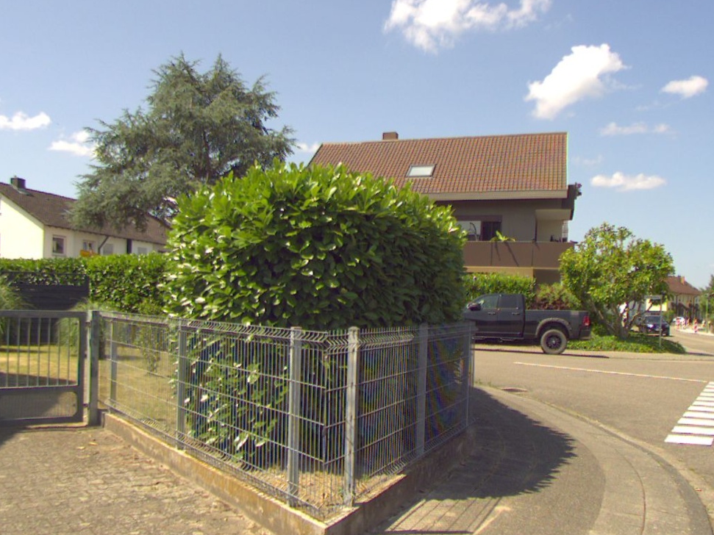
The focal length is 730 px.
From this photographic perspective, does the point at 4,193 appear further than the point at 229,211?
Yes

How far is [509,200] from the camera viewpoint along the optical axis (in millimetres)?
37018

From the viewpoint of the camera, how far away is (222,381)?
5.50m

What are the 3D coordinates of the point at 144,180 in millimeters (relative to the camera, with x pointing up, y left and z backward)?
(3802, 9678, -32648)

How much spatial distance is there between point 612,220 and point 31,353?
24.2m

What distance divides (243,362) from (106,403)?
10.3ft

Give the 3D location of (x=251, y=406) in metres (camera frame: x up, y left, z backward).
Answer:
(-1.00, 0.80, -5.38)

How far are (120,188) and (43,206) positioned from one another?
78.1 ft

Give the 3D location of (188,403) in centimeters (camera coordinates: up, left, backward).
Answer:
(-106, 137, -580)

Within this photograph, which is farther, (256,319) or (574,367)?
(574,367)

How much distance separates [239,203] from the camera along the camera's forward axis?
5.71 meters

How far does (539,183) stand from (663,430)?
26995mm

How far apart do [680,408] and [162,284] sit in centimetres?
853

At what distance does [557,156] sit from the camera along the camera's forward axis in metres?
37.9

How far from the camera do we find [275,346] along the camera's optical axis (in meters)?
4.82

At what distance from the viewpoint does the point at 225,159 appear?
35.0 m

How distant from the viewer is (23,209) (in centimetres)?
4871

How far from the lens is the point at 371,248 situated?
5595 millimetres

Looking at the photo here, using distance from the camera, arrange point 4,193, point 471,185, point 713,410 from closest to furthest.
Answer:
point 713,410 < point 471,185 < point 4,193

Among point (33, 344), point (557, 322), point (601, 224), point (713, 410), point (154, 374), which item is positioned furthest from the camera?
point (601, 224)

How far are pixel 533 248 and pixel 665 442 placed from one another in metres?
26.6

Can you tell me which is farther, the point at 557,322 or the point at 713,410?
the point at 557,322

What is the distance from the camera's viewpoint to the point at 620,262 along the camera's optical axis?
29.8 metres
